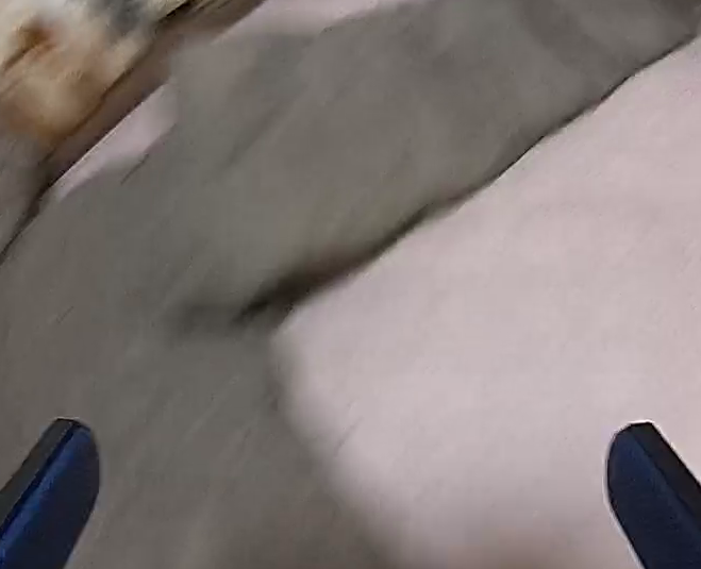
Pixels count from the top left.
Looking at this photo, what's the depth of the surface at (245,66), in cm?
The depth is 35.5 cm.
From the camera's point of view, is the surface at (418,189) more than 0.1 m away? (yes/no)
yes
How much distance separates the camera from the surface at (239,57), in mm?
358 mm from the camera.
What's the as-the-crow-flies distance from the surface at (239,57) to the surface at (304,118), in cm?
My estimate is 6.1 cm.
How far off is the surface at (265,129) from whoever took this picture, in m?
Roughly 0.336 m.
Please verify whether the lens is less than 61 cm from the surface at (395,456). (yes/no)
yes
